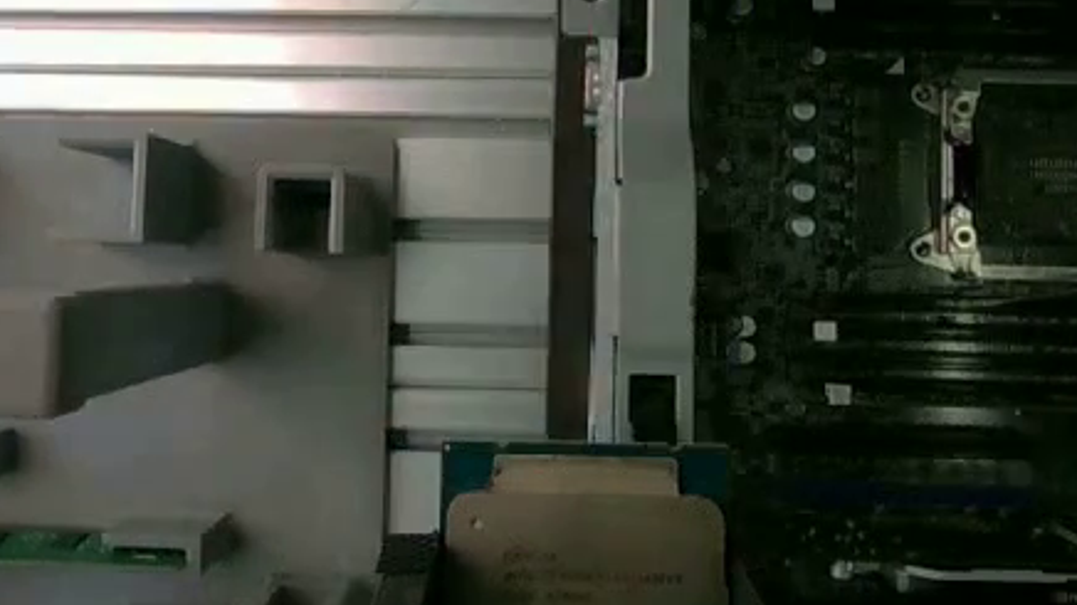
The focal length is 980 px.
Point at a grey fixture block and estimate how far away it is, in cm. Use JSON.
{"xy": [30, 351], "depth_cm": 23.1}
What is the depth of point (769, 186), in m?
0.353
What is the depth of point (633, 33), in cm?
22.4
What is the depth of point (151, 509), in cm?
36.7
